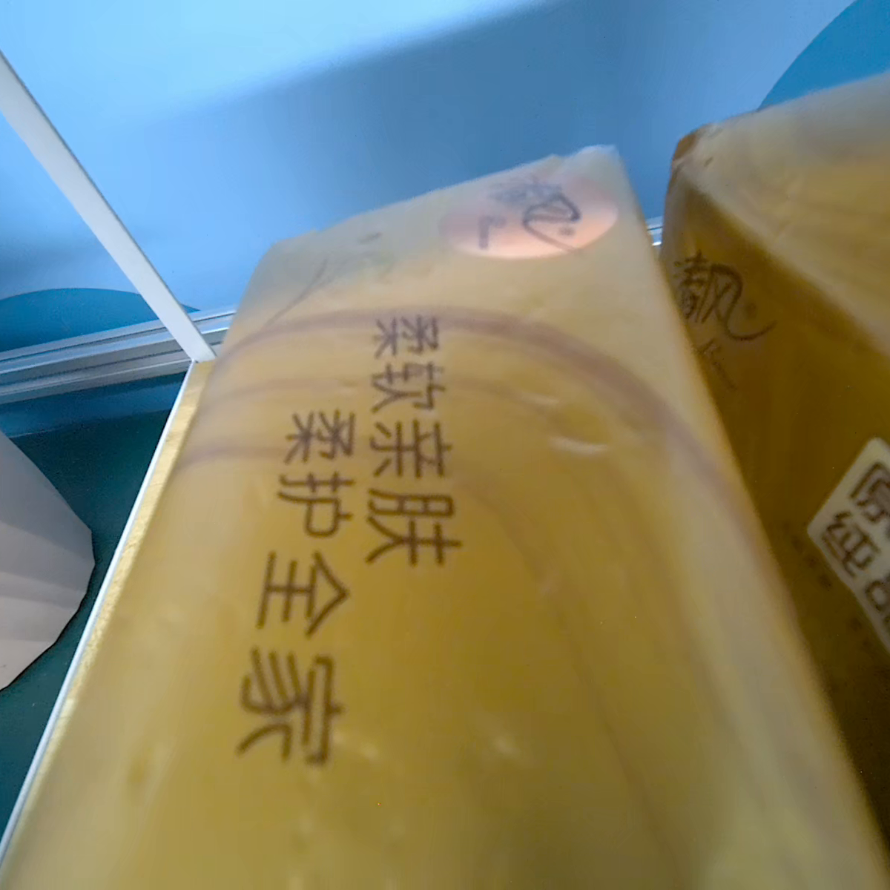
Prompt: Tell me whether the thin white stick at [34, 122] is left or right of the end effector.
Response: left

Prompt: Tell me the along-axis distance from the gripper's tips to the thin white stick at [34, 122]. Roughly is fine.
Response: around 12 centimetres

Prompt: Seen from my wrist camera, is the thin white stick at [34, 122] above or below my line, and how far? Roughly is fine.
Response: up 11 centimetres

